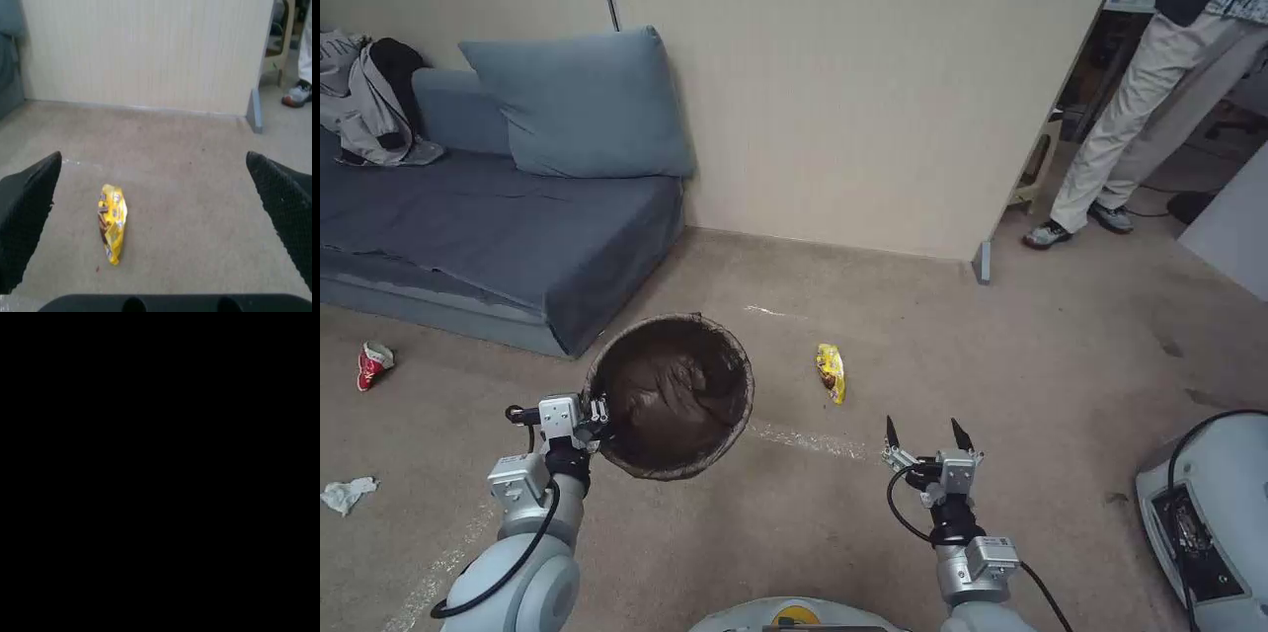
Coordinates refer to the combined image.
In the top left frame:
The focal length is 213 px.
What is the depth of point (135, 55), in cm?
102.1
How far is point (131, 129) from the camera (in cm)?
96.3
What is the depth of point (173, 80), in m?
1.03
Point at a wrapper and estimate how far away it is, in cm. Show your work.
Pixel: (112, 221)
Opposite edges: (99, 224), (125, 224)
Apparent span = 125 - 99 = 26 px
Physical span: about 6.8 cm
Distance from the camera = focal length * physical span / apparent span = 213 * 6.8 / 26 = 55.7 cm
